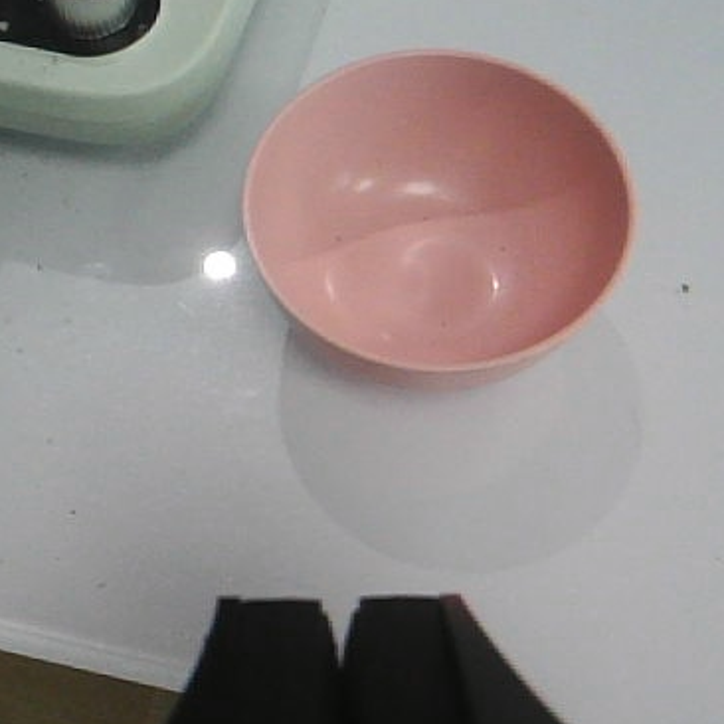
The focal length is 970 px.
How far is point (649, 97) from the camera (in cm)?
43.2
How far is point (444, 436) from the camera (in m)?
0.364
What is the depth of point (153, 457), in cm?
36.2
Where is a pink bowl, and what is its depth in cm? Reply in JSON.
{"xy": [440, 198], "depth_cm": 38.8}
